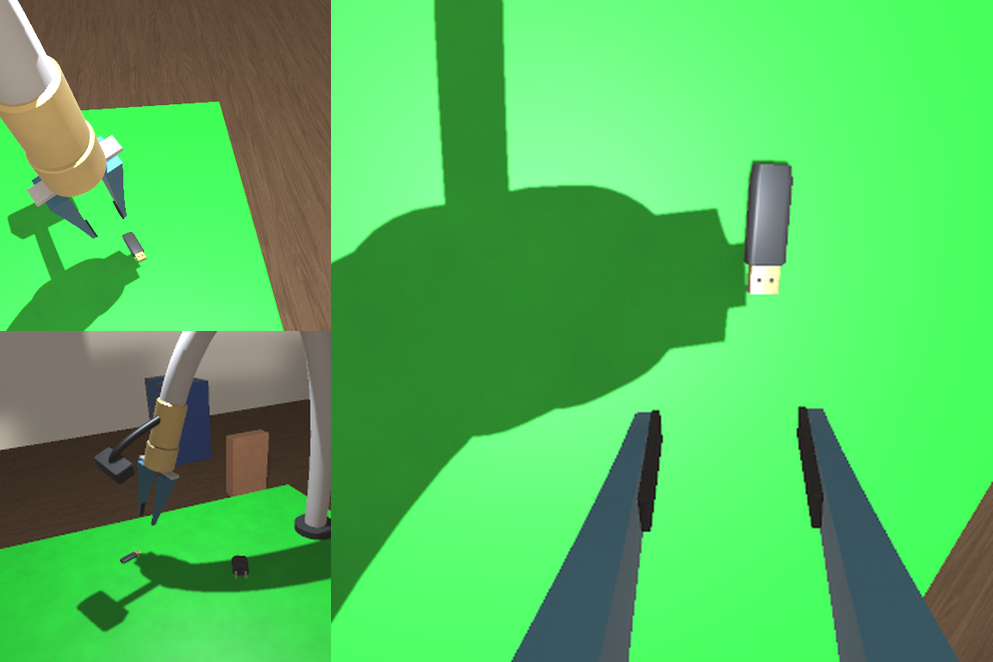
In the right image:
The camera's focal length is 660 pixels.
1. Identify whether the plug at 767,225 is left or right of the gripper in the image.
right
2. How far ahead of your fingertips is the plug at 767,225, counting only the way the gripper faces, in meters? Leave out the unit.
0.109
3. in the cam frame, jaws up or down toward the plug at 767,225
up
